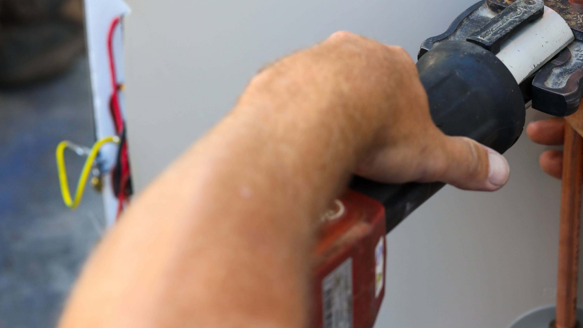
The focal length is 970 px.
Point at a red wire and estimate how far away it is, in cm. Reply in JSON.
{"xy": [118, 116], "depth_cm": 68.4}
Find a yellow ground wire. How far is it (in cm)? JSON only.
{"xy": [84, 168], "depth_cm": 70.5}
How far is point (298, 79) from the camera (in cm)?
36.1
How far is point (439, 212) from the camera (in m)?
0.572
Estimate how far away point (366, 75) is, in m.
0.372
